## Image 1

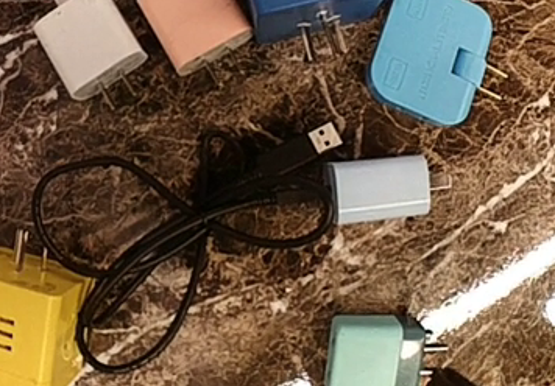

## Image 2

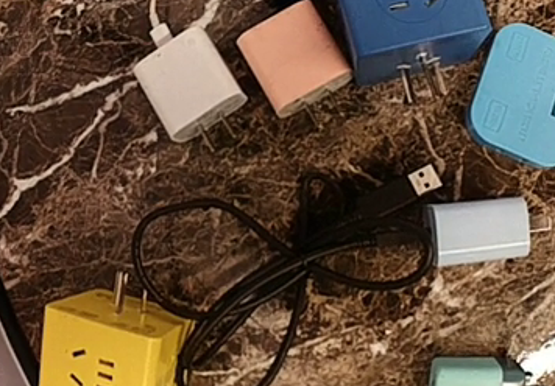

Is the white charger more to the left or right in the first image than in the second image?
left
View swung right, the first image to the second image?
no
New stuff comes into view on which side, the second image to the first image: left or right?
right
